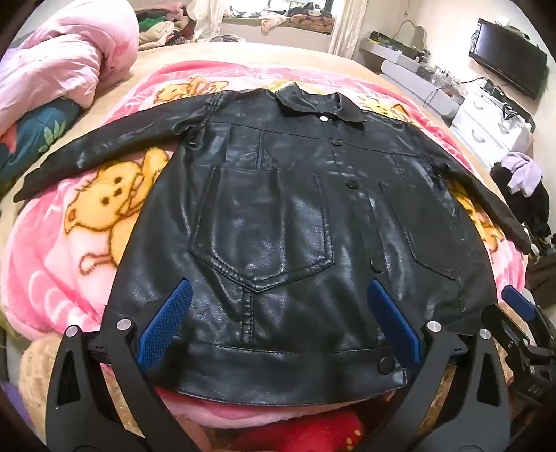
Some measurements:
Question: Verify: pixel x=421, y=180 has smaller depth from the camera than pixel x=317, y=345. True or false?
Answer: false

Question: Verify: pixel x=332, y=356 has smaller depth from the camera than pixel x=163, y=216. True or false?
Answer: true

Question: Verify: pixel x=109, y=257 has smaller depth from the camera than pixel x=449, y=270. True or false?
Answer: true

